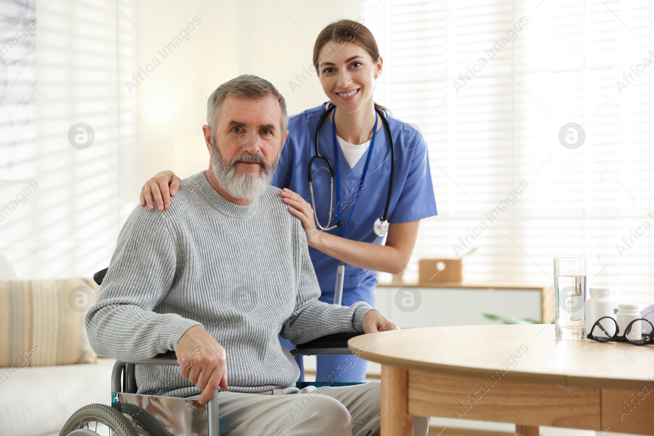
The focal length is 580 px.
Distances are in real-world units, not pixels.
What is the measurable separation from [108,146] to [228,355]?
7.33ft

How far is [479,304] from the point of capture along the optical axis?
3.20 metres

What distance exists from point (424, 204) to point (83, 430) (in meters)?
1.24

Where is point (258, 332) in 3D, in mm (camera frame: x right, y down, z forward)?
(-159, 264, 1355)

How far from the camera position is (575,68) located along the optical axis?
349 centimetres

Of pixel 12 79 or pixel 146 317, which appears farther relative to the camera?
pixel 12 79

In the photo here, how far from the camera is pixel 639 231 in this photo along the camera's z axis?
3.37 metres

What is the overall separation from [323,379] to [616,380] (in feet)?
3.94

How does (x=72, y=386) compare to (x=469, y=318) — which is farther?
(x=469, y=318)

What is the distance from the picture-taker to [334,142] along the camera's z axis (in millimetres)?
1922

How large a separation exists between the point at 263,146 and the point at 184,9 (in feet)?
8.95

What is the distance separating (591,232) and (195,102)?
260 centimetres

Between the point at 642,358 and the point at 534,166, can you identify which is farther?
the point at 534,166

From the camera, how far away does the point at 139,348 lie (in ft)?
3.66

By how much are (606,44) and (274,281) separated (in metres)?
2.92

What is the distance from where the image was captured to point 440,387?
94 cm

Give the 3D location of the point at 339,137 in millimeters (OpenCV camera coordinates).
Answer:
(43, -268, 1938)

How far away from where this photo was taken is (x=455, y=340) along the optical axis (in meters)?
1.13

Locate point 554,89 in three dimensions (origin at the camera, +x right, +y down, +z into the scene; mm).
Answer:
(1369, -776, 3527)

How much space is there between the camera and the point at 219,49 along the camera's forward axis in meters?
3.93

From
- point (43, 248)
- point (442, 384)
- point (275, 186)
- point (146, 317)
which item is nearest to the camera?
point (442, 384)

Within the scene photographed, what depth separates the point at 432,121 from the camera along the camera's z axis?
3.75 meters

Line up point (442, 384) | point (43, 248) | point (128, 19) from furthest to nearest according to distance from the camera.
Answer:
point (128, 19) → point (43, 248) → point (442, 384)
